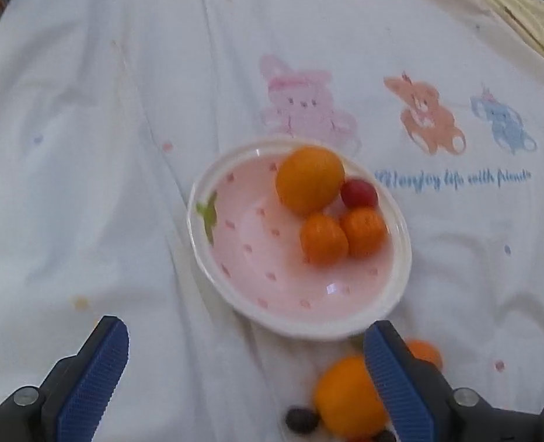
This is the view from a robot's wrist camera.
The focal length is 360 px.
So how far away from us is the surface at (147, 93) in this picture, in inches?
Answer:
13.8 inches.
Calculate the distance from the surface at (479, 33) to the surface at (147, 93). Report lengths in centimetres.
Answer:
~71.3 centimetres
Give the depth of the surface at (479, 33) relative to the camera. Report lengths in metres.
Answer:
The surface at (479, 33) sits about 0.622 metres away.
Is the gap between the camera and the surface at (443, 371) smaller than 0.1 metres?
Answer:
no
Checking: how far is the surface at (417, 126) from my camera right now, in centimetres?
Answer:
The depth is 41.5 centimetres.
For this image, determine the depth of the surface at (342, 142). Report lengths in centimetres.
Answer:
38.2 centimetres, roughly.
